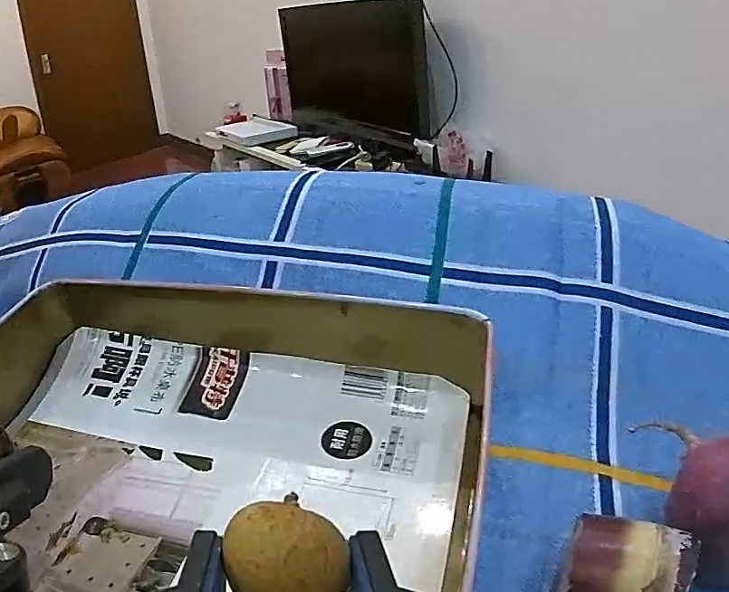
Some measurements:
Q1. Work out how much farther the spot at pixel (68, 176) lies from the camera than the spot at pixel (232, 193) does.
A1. about 2.608 metres

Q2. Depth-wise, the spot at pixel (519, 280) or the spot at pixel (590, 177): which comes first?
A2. the spot at pixel (519, 280)

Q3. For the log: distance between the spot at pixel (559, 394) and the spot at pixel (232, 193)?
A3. about 0.198 metres

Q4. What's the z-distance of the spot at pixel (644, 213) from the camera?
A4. about 0.253 metres

